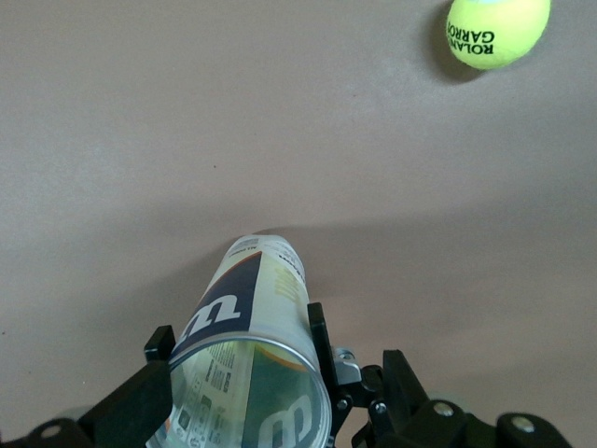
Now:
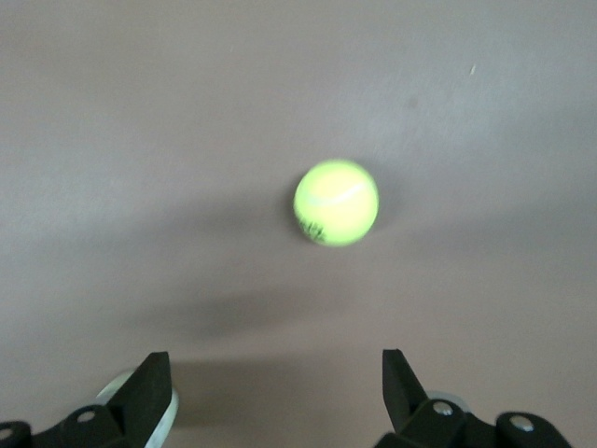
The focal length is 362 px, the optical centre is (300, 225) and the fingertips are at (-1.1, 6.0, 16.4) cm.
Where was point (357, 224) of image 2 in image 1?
[534, 25]
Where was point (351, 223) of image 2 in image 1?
[528, 27]
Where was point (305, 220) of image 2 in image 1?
[469, 34]
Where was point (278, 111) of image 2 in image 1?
out of view
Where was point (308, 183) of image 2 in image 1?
out of view
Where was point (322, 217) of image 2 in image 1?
[497, 21]
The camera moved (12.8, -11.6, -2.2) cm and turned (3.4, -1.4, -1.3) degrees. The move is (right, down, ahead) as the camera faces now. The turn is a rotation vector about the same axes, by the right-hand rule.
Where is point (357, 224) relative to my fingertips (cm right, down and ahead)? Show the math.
Match in image 1: (534, 25)
Lens distortion: small
Corrected for the turn = (534, 25) rotated by (-3.4, 1.4, 1.3) degrees = (544, 55)
Parallax in x = 544 - 357 = 187 px
Pixels from centre = 544 - 300 = 244 px
Depth = (focal length * move right - pixels from centre * move ahead) / parallax = (362 * 12.8 - 244 * (-2.2)) / 187 = (4633.6 - (-536.8)) / 187 = 5170.4 / 187 = 27.6 cm
Right of the camera = (x - centre x) * depth / focal length = (357 - 300) * 27.6 / 362 = 4.3 cm
Down from the camera = (y - centre y) * depth / focal length = (224 - 225) * 27.6 / 362 = -0.1 cm
Offset = (right, down, depth) - fingertips = (4.3, -0.1, 27.6) - (-1.1, 6.0, 16.4) = (5.4, -6.1, 11.2) cm
Between the fingers? no
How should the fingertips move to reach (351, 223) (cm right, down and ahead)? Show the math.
Match in image 1: (528, 27)
Lens distortion: small
Corrected for the turn = (528, 27) rotated by (-3.4, 1.4, 1.3) degrees = (538, 56)
Parallax in x = 538 - 351 = 187 px
Pixels from centre = 538 - 300 = 238 px
Depth = (focal length * move right - pixels from centre * move ahead) / parallax = (362 * 12.8 - 238 * (-2.2)) / 187 = (4633.6 - (-523.6)) / 187 = 5157.2 / 187 = 27.6 cm
Right of the camera = (x - centre x) * depth / focal length = (351 - 300) * 27.6 / 362 = 3.9 cm
Down from the camera = (y - centre y) * depth / focal length = (223 - 225) * 27.6 / 362 = -0.2 cm
Offset = (right, down, depth) - fingertips = (3.9, -0.2, 27.6) - (-1.1, 6.0, 16.4) = (5.0, -6.2, 11.2) cm
Between the fingers? no
